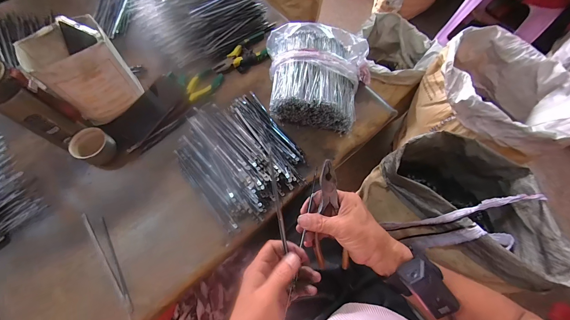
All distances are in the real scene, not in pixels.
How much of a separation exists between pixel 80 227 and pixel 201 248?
0.704 feet

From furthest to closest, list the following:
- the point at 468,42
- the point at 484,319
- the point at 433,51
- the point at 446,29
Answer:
1. the point at 446,29
2. the point at 433,51
3. the point at 468,42
4. the point at 484,319

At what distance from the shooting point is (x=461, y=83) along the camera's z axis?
0.65 meters

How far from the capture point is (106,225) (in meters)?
0.45

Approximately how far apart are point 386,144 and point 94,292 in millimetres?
1160

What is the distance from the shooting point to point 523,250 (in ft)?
1.97

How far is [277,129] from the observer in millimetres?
519

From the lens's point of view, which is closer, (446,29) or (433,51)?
(433,51)

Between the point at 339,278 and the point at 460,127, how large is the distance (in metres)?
0.54

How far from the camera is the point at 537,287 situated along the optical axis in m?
0.50

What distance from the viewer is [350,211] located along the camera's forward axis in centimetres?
32.6

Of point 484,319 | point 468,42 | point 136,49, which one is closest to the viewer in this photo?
point 484,319

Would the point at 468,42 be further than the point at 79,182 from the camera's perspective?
Yes

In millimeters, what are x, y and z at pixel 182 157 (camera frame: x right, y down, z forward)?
(-201, -4, 497)

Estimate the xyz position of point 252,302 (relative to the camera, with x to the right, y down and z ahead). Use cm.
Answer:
(-3.3, 14.6, 25.9)

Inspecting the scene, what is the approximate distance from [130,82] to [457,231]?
0.72 metres

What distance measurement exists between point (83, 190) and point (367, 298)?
1.827 feet

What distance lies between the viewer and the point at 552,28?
1.16m

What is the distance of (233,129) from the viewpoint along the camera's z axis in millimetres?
488

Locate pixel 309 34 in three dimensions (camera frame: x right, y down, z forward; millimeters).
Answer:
(51, -257, 515)

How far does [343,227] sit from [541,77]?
87.8 cm

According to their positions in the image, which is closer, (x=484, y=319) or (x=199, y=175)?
(x=484, y=319)

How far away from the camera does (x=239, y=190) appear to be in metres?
0.45
